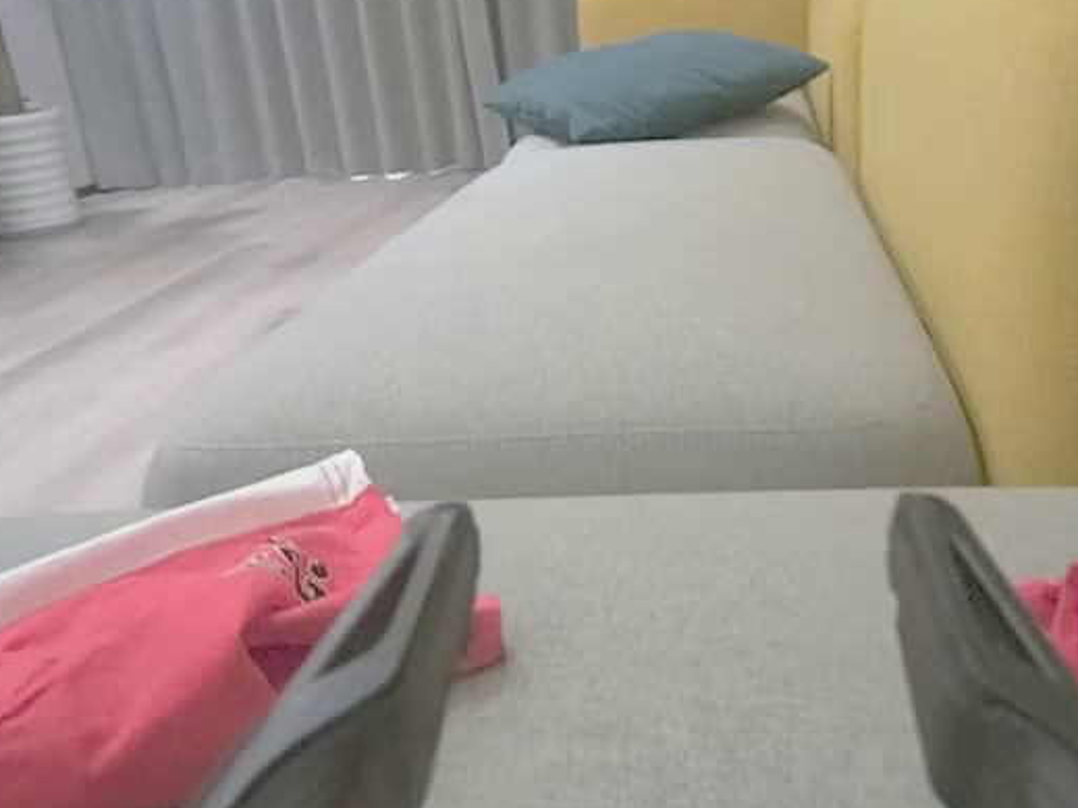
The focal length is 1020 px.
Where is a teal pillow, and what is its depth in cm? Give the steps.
Pixel: (661, 84)
Edge pixels: (509, 121), (802, 52)
Apparent span = √((802 - 509)² + (121 - 52)²) = 301 px
Actual span ≈ 53.4 cm
Distance = focal length · actual span / apparent span = 1020 · 53.4 / 301 = 181.0 cm
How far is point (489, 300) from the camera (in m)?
0.795
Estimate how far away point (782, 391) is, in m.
0.656
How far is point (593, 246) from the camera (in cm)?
93.3
